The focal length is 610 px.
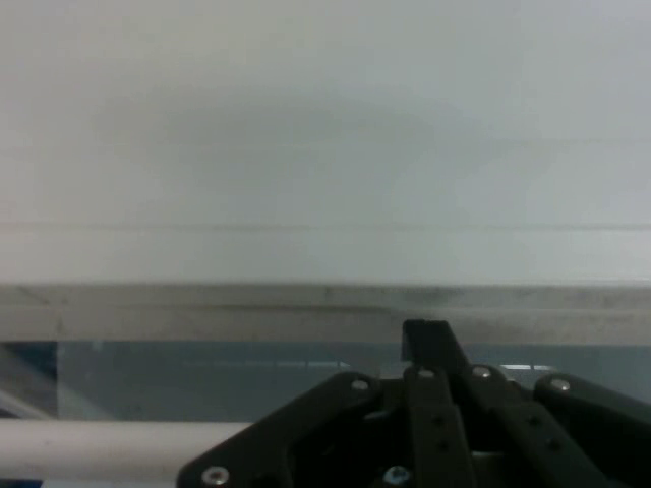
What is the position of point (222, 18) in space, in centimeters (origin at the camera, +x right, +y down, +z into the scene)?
(-4.1, -8.9, 24.4)

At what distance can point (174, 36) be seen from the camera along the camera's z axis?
242 mm

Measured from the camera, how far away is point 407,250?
0.20 m

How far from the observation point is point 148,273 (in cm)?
19.6

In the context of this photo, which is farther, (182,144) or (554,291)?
(182,144)

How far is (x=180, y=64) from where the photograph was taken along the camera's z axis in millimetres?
236

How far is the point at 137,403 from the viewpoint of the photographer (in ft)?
1.53

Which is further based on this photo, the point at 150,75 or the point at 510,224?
the point at 150,75

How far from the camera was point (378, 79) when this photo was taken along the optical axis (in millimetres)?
227

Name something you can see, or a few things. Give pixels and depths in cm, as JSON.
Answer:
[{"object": "white handle", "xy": [101, 447], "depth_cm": 19.0}]

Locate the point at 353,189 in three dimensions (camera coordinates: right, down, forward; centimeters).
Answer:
(0.9, -1.8, 20.7)

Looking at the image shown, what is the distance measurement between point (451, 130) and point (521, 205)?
0.120ft

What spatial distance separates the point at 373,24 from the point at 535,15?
0.200 feet

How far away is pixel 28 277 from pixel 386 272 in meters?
0.11

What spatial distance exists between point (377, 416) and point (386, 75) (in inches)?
5.50

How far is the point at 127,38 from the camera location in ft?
0.80

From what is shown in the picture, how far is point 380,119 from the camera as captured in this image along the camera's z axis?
220 millimetres

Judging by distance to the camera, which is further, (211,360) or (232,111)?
(211,360)
